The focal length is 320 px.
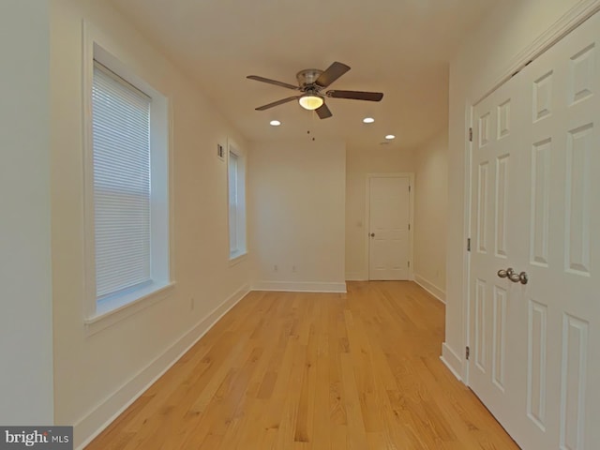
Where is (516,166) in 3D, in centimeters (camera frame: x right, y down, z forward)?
(121, -33, 177)

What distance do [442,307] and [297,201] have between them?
110 inches

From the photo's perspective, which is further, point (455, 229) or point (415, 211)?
point (415, 211)

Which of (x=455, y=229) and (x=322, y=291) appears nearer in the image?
(x=455, y=229)

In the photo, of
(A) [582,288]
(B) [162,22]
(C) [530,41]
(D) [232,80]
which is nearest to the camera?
(A) [582,288]

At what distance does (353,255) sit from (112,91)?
16.8 feet

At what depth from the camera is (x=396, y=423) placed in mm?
1912

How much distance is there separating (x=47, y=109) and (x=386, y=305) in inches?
171

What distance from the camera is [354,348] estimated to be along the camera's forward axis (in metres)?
3.04

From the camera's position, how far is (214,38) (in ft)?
7.76

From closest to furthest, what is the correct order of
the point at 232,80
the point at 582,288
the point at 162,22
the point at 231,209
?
the point at 582,288
the point at 162,22
the point at 232,80
the point at 231,209

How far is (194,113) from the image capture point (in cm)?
323

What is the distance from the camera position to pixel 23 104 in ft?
4.49

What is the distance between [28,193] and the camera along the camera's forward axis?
1364mm

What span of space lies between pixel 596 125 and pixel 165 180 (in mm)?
2702

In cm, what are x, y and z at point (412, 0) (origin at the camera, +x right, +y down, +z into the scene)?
(69, -137, 194)

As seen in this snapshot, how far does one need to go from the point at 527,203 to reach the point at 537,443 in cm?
119

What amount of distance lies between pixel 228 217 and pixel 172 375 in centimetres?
232

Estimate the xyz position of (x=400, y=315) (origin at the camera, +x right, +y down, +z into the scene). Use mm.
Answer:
(1315, 1180, 4129)

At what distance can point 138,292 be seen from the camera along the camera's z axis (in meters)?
2.39

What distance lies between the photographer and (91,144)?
1815mm

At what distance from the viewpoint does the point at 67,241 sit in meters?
1.63

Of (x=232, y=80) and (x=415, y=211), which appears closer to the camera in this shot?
(x=232, y=80)
